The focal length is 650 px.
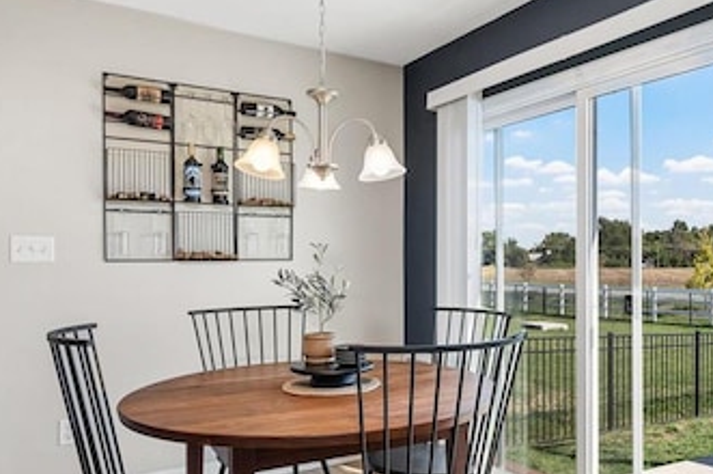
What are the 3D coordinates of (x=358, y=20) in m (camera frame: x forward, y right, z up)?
(3.66, 0.03, 1.15)

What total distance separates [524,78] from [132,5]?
2026mm

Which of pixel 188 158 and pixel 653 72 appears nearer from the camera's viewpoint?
pixel 653 72

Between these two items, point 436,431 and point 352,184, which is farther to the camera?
point 352,184

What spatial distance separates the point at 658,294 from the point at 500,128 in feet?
4.56

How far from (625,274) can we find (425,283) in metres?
1.55

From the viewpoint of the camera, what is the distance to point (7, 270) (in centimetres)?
329

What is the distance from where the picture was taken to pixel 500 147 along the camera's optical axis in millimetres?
3632

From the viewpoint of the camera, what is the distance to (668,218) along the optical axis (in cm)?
256

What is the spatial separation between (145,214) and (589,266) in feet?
7.47

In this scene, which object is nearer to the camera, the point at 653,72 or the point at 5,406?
the point at 653,72

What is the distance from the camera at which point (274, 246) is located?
12.8 feet

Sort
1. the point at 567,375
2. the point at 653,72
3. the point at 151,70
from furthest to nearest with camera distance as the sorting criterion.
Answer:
the point at 151,70
the point at 567,375
the point at 653,72

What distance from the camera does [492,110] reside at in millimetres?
3613

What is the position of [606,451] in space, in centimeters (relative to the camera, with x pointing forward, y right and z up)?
(284, 116, -99)

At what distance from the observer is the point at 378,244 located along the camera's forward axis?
14.0ft

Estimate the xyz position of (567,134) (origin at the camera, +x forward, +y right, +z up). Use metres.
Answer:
(3.14, 1.04, 0.49)

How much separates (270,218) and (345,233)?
0.50 metres

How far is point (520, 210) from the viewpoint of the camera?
3.48m

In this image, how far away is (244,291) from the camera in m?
3.80

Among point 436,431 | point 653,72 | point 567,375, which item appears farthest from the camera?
point 567,375

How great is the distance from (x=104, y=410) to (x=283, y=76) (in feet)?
7.91

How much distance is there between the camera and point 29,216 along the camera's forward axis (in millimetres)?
3355
